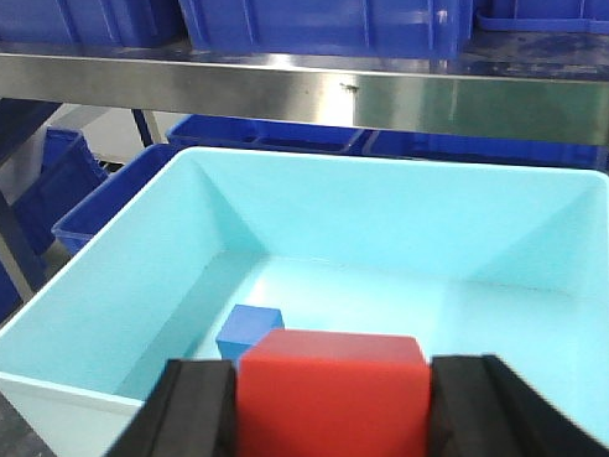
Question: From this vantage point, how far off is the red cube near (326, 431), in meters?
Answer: 0.104 m

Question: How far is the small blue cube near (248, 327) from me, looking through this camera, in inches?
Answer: 16.0 in

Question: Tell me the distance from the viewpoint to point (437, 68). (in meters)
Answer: 0.578 m

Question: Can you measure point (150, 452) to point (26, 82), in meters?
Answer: 0.790 m

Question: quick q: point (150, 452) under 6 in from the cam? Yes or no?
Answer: yes

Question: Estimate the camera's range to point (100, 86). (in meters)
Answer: 0.733 m

